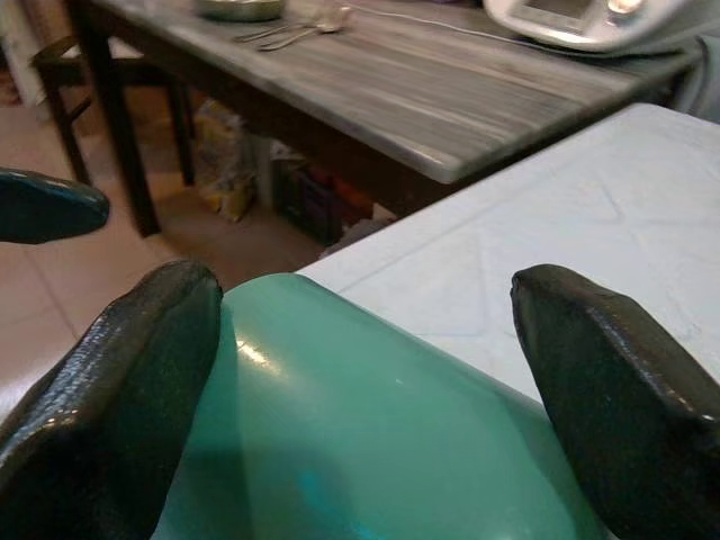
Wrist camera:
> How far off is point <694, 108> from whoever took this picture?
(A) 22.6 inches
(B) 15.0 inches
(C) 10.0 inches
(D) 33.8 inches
(A) 22.6 inches
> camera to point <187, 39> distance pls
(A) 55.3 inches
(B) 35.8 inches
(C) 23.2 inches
(C) 23.2 inches
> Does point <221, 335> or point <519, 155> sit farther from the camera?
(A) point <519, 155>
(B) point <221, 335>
(A) point <519, 155>
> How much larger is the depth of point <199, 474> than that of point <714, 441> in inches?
1.0 inches
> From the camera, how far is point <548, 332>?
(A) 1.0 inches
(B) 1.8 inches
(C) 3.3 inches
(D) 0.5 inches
(C) 3.3 inches
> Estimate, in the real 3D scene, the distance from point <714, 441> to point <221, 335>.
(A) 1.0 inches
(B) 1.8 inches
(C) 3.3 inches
(C) 3.3 inches
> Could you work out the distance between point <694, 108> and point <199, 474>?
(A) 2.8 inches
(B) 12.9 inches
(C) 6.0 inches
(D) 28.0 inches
(D) 28.0 inches
